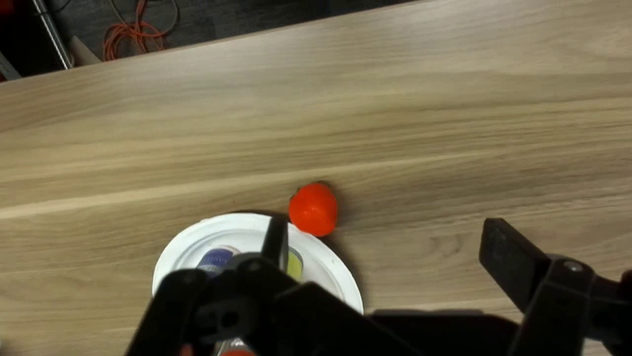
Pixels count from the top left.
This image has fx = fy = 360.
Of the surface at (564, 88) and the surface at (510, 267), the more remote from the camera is the surface at (564, 88).
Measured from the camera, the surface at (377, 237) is 352 mm away.
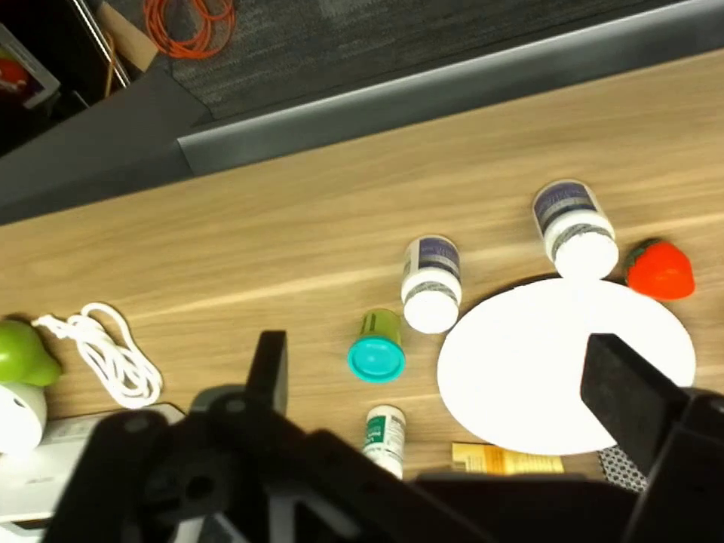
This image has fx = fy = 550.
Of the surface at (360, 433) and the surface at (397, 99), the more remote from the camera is the surface at (397, 99).
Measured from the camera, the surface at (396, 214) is 469 mm away.
